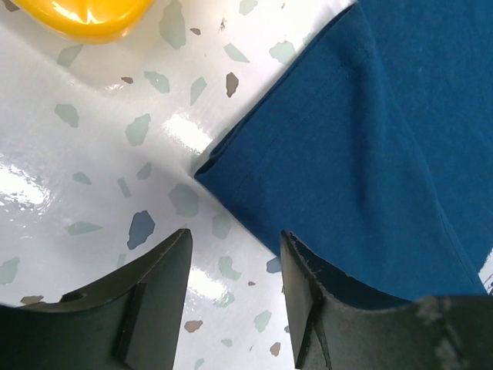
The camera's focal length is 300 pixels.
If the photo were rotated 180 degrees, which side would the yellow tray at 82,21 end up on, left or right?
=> right
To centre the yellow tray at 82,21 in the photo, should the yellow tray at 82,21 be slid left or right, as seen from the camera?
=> right
